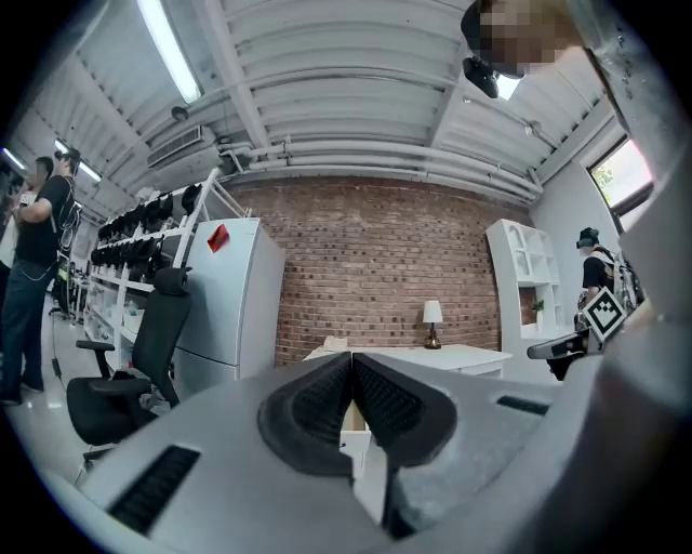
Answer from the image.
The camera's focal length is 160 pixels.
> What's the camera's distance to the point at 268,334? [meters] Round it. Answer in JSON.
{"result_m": 1.1}
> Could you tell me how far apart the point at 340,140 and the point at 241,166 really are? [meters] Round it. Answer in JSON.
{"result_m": 1.2}
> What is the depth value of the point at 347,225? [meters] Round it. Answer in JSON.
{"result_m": 1.5}
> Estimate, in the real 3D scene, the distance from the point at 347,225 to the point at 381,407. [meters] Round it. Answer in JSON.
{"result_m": 1.6}
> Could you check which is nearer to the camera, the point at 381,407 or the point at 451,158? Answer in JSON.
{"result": "point at 381,407"}
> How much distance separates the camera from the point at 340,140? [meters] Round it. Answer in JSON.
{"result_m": 1.6}
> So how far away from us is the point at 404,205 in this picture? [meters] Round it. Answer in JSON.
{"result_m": 1.6}
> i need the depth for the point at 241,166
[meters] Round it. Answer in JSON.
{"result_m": 1.5}
